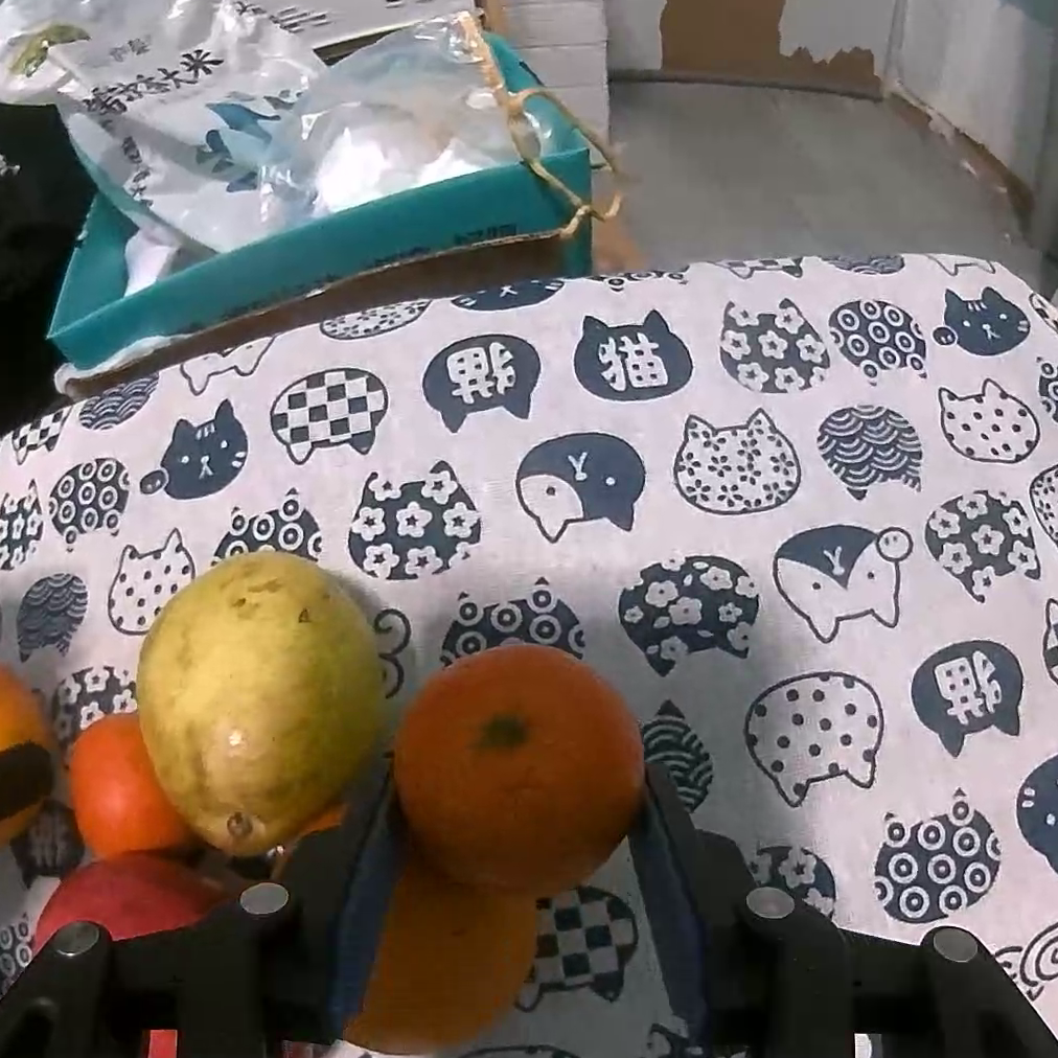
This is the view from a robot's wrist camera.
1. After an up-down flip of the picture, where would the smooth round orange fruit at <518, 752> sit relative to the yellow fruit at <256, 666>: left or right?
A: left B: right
B
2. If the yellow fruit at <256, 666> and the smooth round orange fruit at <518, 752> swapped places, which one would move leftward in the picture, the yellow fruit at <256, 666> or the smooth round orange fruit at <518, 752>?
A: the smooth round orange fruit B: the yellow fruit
A
